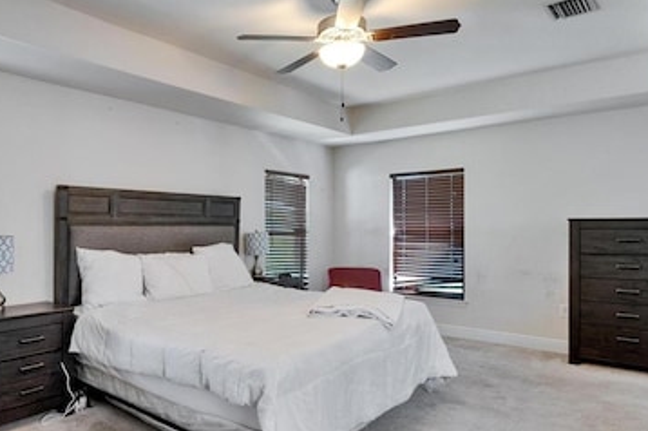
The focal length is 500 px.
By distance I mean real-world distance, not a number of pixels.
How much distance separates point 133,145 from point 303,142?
273 centimetres

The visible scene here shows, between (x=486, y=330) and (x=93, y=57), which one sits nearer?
(x=93, y=57)

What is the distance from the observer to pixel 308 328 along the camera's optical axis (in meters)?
3.08

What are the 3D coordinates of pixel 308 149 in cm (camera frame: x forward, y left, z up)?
(683, 26, 88)

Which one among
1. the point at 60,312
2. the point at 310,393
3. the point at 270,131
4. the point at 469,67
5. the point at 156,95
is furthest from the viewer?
the point at 270,131

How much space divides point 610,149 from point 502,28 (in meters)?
2.26

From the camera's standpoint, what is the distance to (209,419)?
8.34 feet

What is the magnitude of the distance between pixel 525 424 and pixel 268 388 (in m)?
2.16

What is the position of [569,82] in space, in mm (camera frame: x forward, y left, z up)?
(5140, -2179, 1207)

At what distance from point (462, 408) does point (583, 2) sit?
290cm

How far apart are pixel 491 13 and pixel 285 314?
254 centimetres

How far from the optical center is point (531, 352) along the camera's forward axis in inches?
223

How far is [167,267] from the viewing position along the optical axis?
4129 millimetres

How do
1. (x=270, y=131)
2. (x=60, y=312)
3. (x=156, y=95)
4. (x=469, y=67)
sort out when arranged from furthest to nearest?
(x=270, y=131) → (x=469, y=67) → (x=156, y=95) → (x=60, y=312)

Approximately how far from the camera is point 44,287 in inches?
143

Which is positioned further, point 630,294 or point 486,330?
point 486,330

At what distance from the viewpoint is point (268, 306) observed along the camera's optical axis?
12.6ft

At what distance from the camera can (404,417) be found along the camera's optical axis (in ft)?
11.8

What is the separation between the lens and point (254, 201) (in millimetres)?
5876

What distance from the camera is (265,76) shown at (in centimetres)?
494

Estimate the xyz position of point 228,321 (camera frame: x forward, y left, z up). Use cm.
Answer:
(320, 65, -71)

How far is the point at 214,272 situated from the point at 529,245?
352 cm

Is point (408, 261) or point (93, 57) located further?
point (408, 261)
